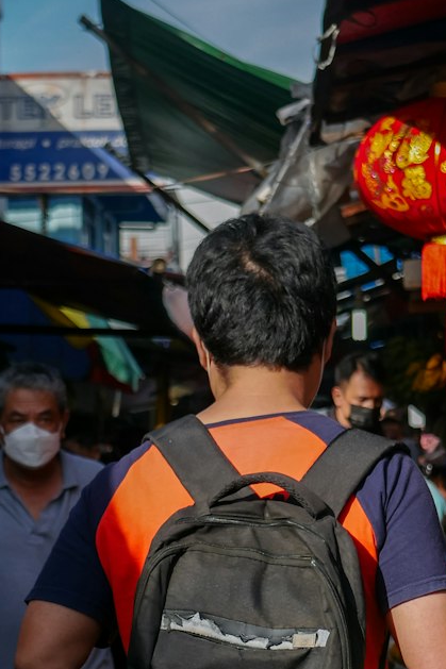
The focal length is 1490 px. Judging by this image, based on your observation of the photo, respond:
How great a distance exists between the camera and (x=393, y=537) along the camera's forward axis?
2.20 meters

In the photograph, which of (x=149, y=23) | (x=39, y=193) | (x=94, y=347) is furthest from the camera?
(x=39, y=193)

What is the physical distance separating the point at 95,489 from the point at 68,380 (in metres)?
14.6

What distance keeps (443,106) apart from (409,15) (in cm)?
40

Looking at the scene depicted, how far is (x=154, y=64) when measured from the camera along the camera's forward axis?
12.0 meters

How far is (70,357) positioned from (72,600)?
1335 cm

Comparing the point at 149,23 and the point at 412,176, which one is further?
the point at 149,23

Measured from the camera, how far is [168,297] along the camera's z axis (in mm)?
12007

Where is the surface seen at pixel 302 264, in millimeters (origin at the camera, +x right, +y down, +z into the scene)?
(124, -108, 2341)

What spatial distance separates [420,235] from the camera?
613 cm

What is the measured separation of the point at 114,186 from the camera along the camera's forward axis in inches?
935

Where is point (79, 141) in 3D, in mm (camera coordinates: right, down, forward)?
(-1931, -2570, 20539)

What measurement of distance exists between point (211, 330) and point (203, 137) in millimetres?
11850

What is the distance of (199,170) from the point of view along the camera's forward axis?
604 inches

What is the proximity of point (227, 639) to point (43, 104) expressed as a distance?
19.8 metres

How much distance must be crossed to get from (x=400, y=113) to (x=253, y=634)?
13.6 feet

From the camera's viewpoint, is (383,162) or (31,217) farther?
(31,217)

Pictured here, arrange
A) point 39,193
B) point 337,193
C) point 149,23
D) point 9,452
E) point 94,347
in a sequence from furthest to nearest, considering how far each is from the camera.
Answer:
point 39,193 > point 94,347 > point 149,23 > point 337,193 > point 9,452

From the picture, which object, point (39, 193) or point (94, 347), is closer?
point (94, 347)

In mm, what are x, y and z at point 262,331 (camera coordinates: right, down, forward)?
(61, -4, 2329)

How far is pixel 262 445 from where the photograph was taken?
2.26 metres

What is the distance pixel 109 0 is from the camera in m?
11.1

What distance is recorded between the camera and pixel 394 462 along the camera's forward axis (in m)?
2.27
